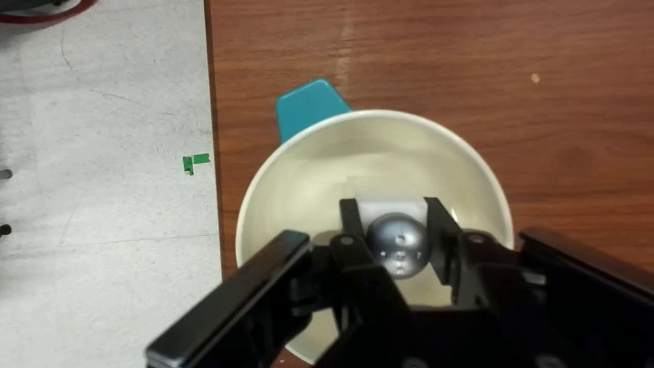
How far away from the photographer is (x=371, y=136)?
0.17 meters

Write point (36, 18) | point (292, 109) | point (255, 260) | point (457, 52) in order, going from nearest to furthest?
point (255, 260), point (292, 109), point (457, 52), point (36, 18)

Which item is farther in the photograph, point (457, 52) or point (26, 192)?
point (26, 192)

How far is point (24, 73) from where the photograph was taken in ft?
3.25

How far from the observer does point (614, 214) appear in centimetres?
22.1

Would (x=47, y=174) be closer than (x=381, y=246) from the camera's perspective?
No

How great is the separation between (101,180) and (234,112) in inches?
37.96

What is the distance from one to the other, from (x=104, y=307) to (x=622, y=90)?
123.6 cm

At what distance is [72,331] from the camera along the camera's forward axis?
3.537 feet

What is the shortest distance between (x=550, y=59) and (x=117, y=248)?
44.00 inches

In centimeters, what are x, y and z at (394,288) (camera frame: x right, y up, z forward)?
(1.7, -2.6, 9.5)

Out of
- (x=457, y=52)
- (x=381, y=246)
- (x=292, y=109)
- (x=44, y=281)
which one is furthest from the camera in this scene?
(x=44, y=281)

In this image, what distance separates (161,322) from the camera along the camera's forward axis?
3.500ft

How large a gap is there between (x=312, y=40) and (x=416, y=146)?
0.307 feet

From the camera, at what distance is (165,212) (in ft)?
3.34

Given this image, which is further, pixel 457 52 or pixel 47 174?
pixel 47 174

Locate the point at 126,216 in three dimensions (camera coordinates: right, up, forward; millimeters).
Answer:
(-552, -86, 1025)

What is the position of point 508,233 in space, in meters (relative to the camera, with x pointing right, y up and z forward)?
(0.076, -0.020, 0.159)

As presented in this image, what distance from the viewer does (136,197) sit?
1.01 metres

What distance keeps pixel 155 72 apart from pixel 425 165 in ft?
3.16

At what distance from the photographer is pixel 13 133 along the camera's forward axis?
101.0 centimetres

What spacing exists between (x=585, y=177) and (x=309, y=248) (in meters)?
0.19

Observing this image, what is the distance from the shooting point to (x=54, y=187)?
1.02m
